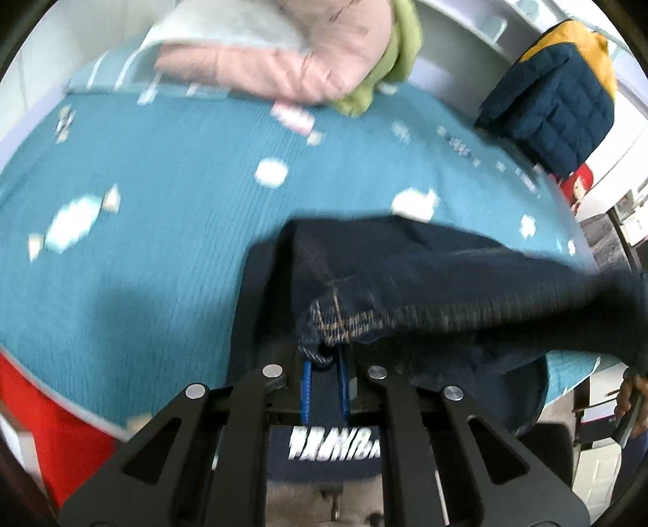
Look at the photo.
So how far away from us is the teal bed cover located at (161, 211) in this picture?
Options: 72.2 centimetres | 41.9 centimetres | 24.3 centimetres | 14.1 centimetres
24.3 centimetres
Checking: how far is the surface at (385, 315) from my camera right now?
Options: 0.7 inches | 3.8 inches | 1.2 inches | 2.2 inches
3.8 inches
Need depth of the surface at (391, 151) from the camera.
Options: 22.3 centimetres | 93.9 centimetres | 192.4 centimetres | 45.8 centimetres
45.8 centimetres
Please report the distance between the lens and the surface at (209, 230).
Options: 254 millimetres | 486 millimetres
254 millimetres
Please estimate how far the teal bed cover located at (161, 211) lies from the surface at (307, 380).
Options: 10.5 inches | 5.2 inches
10.5 inches
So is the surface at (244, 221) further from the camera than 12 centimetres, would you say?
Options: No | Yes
Yes
